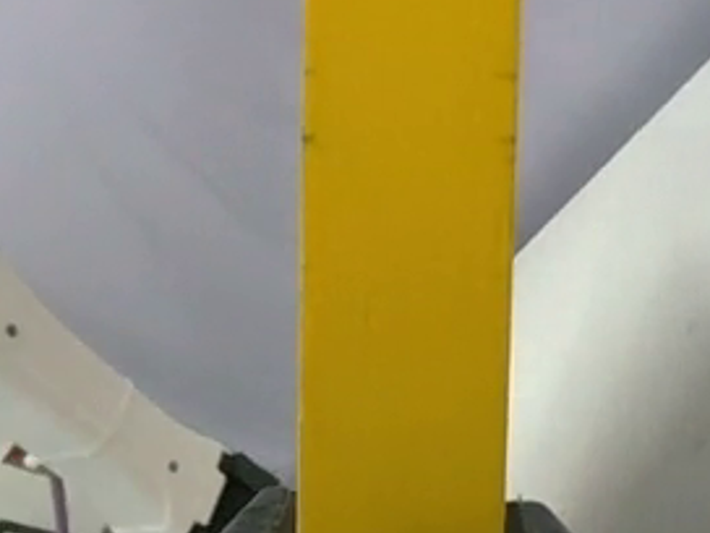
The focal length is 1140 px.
From the lens, pixel (142, 401) is about 606 mm away.
The camera sees pixel (340, 226) at a depth of 105 mm.
In terms of distance to the camera, between pixel (204, 325) and pixel (353, 134) the larger belongs to pixel (204, 325).
As the crow flies, pixel (599, 236) to pixel (204, 325) is 388 mm.
Relative to the camera, pixel (233, 103) sits at a depth of 838 mm.
The depth of pixel (599, 236) is 711 mm.
